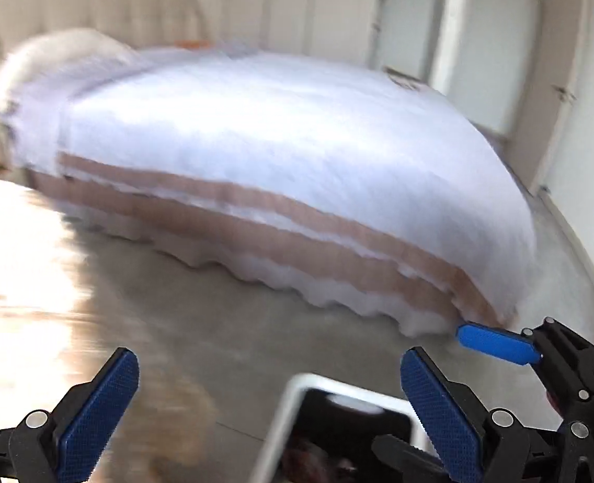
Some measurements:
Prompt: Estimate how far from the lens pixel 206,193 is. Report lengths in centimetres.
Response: 76.6 centimetres

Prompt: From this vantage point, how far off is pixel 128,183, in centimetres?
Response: 82.4 centimetres

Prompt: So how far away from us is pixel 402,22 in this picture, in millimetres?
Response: 2974 millimetres

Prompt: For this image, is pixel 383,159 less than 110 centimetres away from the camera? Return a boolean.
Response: True

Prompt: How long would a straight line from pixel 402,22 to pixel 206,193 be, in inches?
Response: 142.0 inches

